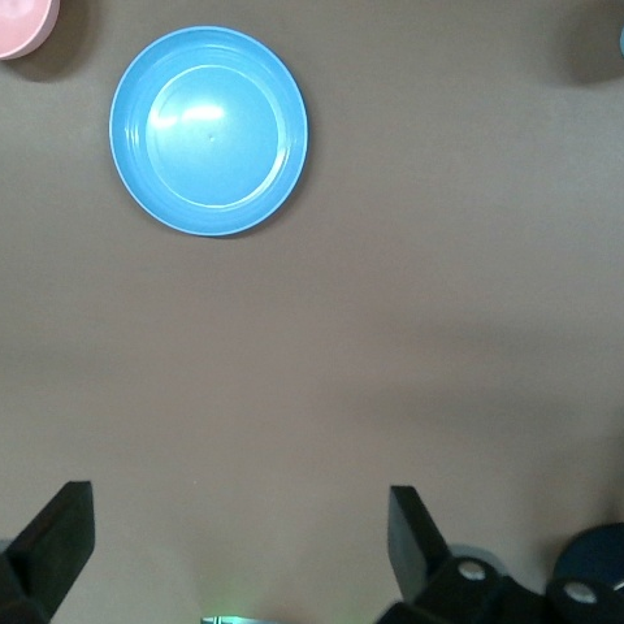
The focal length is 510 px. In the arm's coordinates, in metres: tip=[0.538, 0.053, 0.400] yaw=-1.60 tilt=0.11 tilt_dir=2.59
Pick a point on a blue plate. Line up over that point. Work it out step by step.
Blue plate: pixel (207, 109)
Spot straight below the gripper: (284, 292)
Offset right in the picture ≈ -0.077 m
Offset up in the picture ≈ 0.191 m
Picture right, in the arm's axes = (cos(yaw), sin(yaw)) = (cos(-1.60), sin(-1.60)) = (-0.029, -1.000)
Picture up, in the arm's axes = (-sin(yaw), cos(yaw)) = (1.000, -0.029)
Move = offset right · picture right + offset up · picture up = -0.077 · (-0.029, -1.000) + 0.191 · (1.000, -0.029) = (0.193, 0.071) m
Target = tip + move = (0.538, 0.053) + (0.193, 0.071) = (0.731, 0.124) m
Distance to move = √(0.193² + 0.071²) = 0.206 m
Lined up before moving (within 0.02 m)? 0.206 ≥ 0.02, so no
